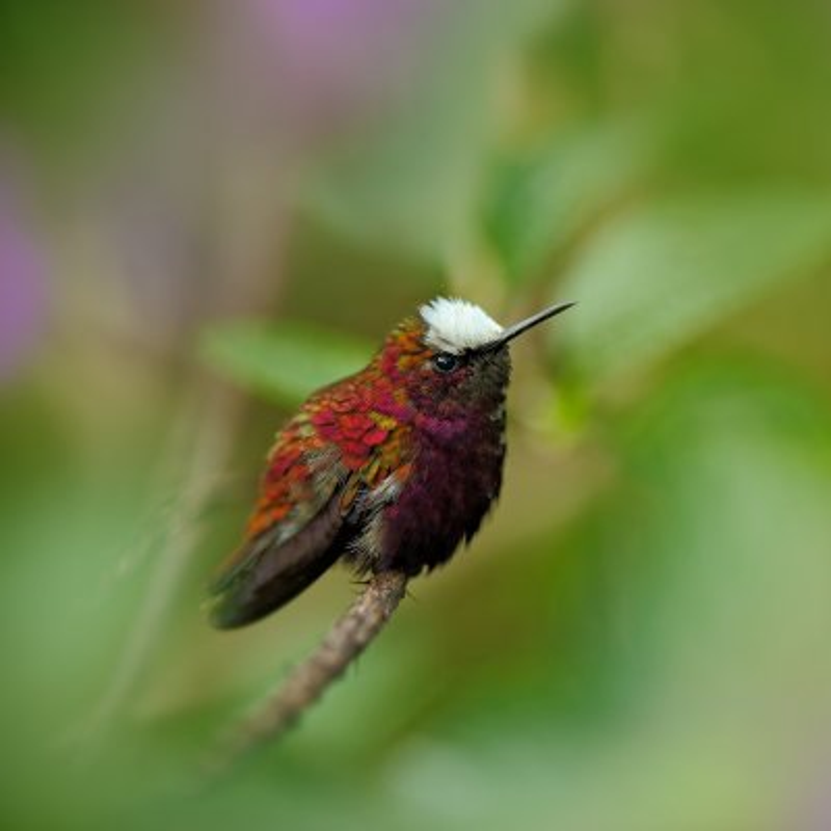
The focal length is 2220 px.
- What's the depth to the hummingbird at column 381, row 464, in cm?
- It's 28.0cm away.
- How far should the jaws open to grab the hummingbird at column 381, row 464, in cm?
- Around 2.6cm, I'd say.
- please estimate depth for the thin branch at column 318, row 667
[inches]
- 10.4in, roughly.
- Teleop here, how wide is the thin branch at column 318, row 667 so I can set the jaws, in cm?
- Close to 0.4cm.
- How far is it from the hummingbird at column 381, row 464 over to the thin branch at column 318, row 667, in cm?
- About 2.9cm apart.
